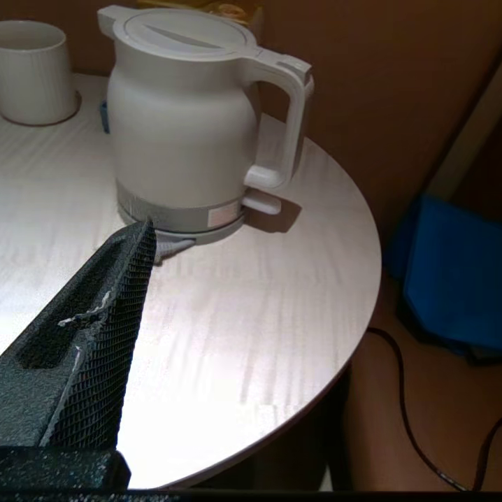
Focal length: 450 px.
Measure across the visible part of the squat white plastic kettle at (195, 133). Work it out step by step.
Real size: about 17.4 cm
Opposite edges: (109, 135), (302, 131)
Size in pixels = sqrt((302 - 109)^2 + (135 - 131)^2) = 193 px
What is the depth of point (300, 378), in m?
0.359
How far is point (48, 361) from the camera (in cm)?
7.9
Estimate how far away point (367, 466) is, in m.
0.679
